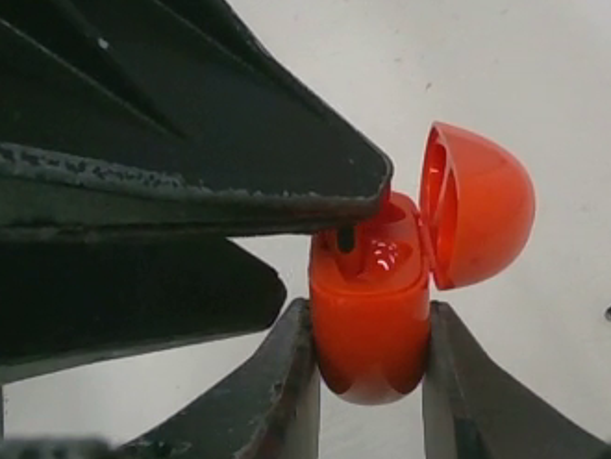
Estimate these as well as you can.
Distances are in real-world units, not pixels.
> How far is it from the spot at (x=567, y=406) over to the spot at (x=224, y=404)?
0.244 meters
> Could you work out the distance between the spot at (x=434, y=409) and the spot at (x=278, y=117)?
0.054 meters
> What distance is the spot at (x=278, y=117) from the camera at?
0.113 meters
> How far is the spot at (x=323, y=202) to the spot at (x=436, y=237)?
0.021 meters
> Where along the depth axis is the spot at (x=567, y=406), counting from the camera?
0.297 meters
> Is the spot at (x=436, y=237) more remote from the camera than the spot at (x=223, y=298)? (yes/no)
no
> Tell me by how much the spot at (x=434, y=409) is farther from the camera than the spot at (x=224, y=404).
0.026 meters
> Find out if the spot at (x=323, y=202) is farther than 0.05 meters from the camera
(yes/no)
yes
